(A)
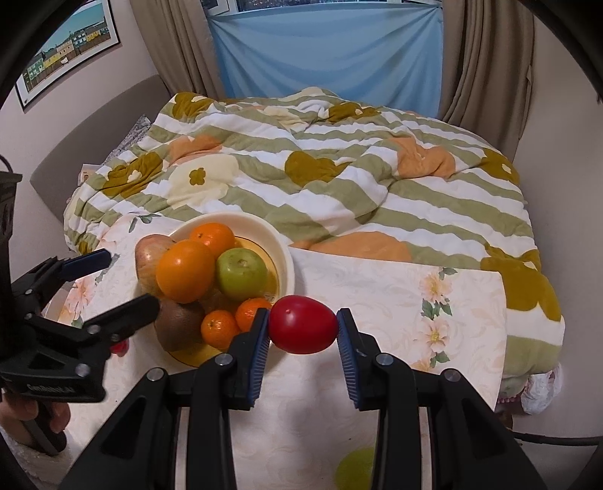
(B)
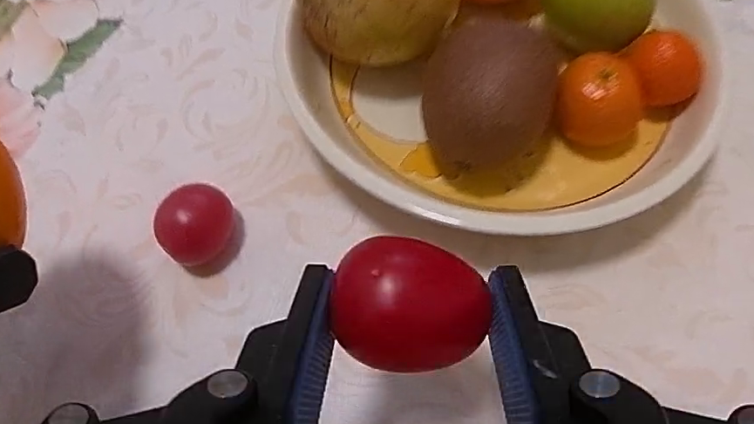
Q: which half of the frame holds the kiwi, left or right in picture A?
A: left
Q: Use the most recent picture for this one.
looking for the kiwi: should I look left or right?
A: right
